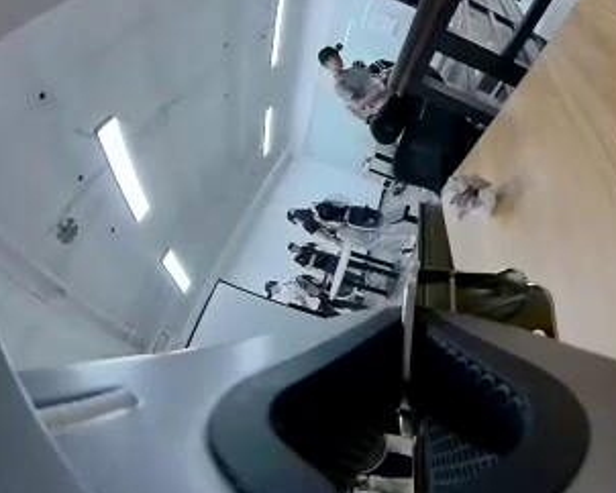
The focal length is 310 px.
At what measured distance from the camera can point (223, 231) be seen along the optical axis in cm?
628.1

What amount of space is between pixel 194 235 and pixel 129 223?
1881 millimetres

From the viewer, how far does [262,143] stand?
21.161 ft

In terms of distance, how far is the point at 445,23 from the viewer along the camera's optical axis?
50.1 centimetres

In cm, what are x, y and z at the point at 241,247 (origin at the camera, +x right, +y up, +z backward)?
(-126.2, -3.5, -623.4)

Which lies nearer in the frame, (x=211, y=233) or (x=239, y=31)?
(x=239, y=31)

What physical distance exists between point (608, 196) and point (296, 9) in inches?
229.51

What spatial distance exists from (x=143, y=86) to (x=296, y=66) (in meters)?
2.980

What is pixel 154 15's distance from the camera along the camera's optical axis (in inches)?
113.14

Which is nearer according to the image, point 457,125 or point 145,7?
point 457,125

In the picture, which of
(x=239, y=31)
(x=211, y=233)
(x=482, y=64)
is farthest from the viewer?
(x=211, y=233)

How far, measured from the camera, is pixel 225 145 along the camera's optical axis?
236.69 inches

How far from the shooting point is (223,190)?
6.374 meters

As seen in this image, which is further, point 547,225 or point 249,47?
point 249,47

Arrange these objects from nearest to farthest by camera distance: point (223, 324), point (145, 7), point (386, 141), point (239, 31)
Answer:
point (386, 141) < point (223, 324) < point (145, 7) < point (239, 31)

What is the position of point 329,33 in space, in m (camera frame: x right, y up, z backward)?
(0.161, 3.645, -4.609)

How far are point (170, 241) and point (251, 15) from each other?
4050 millimetres

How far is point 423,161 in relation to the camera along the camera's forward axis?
1055 mm

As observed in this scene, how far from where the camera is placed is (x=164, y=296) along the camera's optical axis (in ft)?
19.448

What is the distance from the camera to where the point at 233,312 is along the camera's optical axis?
2.457 meters

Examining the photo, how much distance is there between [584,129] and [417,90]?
50.4 cm

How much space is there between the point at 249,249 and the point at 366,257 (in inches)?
105.61

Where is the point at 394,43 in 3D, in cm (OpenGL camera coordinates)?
(127.7, 336.0, -427.1)
